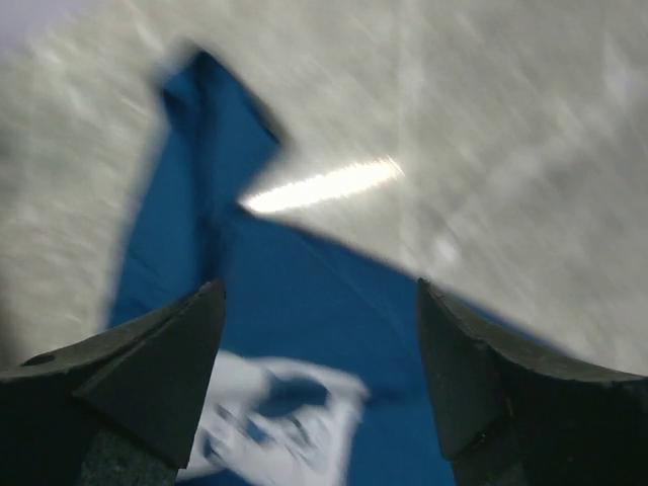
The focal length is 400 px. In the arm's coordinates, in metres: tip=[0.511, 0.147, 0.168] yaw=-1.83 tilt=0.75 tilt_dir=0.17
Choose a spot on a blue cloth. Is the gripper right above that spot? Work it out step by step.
Blue cloth: at (318, 392)
Where the gripper would land: (403, 225)
Gap right in the picture ≈ -0.070 m
Gap up in the picture ≈ -0.151 m
Picture right, in the arm's axes = (cos(yaw), sin(yaw)) = (cos(-1.83), sin(-1.83)) = (-0.256, -0.967)
Picture up, in the arm's axes = (-sin(yaw), cos(yaw)) = (0.967, -0.256)
Move = gap right × picture right + gap up × picture up = -0.070 × (-0.256, -0.967) + (-0.151) × (0.967, -0.256) = (-0.128, 0.106) m
Goal = tip + move = (0.511, 0.147) + (-0.128, 0.106) = (0.383, 0.253) m
Distance to move = √((-0.128)² + 0.106²) = 0.166 m
Lined up (within 0.02 m)? 0.166 ≥ 0.02, so no
